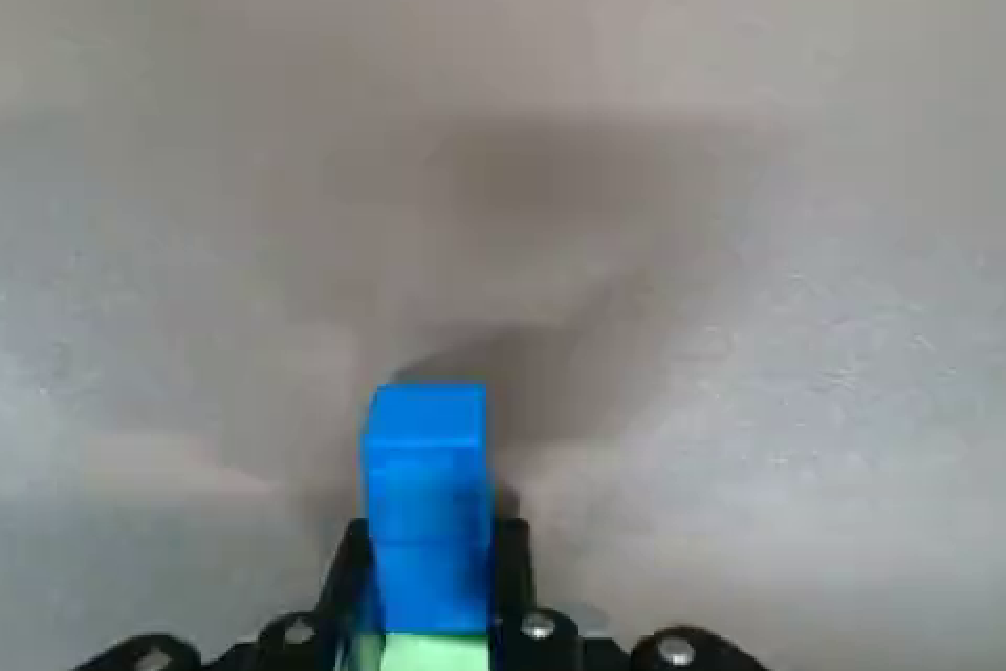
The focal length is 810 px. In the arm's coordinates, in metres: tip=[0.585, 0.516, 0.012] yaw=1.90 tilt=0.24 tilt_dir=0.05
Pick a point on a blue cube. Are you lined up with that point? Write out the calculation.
Blue cube: at (424, 485)
Where the gripper would land: (444, 554)
Gap right in the picture ≈ 0.000 m
Gap up in the picture ≈ 0.028 m
Picture right, in the arm's axes = (cos(yaw), sin(yaw)) = (cos(1.90), sin(1.90)) = (-0.323, 0.946)
Picture up, in the arm's axes = (-sin(yaw), cos(yaw)) = (-0.946, -0.323)
Move = gap right × picture right + gap up × picture up = 0.000 × (-0.323, 0.946) + 0.028 × (-0.946, -0.323) = (-0.026, -0.009) m
Goal = tip + move = (0.585, 0.516) + (-0.026, -0.009) = (0.559, 0.507) m
Distance to move = √((-0.026)² + (-0.009)²) = 0.028 m
Lined up (within 0.02 m)? 0.028 ≥ 0.02, so no
